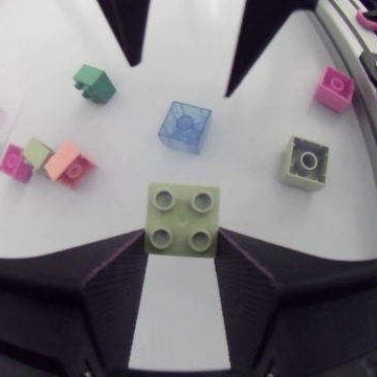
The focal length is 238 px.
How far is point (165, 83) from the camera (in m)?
0.216
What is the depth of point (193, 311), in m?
0.150
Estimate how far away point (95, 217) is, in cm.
18.4
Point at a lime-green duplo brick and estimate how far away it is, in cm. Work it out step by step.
Pixel: (184, 217)
Edge pixels: (179, 256), (184, 184)
Size in pixels = √((184 − 179)² + (256 − 184)²) = 72 px
Real size ≈ 3.0 cm
Depth = focal length × real size / size in pixels = 238 × 3.0 / 72 = 9.9 cm
